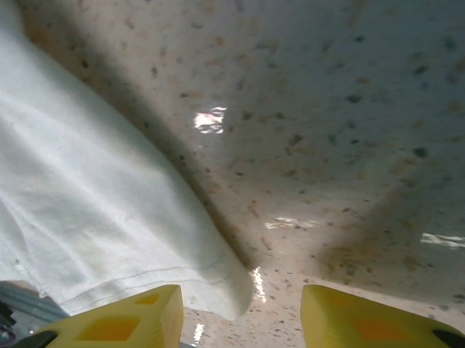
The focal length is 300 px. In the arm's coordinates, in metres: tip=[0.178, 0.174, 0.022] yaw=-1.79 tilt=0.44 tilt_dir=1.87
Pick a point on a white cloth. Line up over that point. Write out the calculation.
White cloth: at (98, 222)
Where the gripper would land: (257, 261)
Error right in the image ≈ -0.056 m
Error up in the image ≈ 0.009 m
Image right, in the arm's axes = (cos(yaw), sin(yaw)) = (cos(-1.79), sin(-1.79)) = (-0.217, -0.976)
Image up, in the arm's axes = (-sin(yaw), cos(yaw)) = (0.976, -0.217)
Move = error right · image right + error up · image up = -0.056 · (-0.217, -0.976) + 0.009 · (0.976, -0.217) = (0.021, 0.053) m
Target = tip + move = (0.178, 0.174) + (0.021, 0.053) = (0.199, 0.227) m
Length of the move = √(0.021² + 0.053²) = 0.057 m
Lined up to begin with (within 0.02 m)? 0.057 ≥ 0.02, so no
